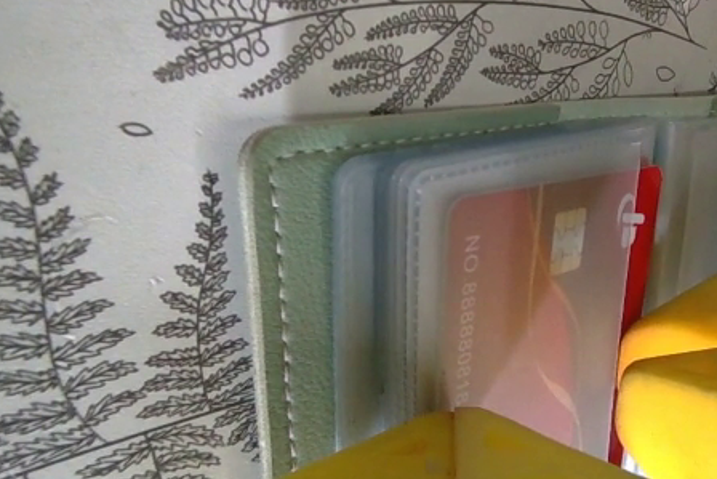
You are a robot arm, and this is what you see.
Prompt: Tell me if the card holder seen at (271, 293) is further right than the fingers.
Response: no

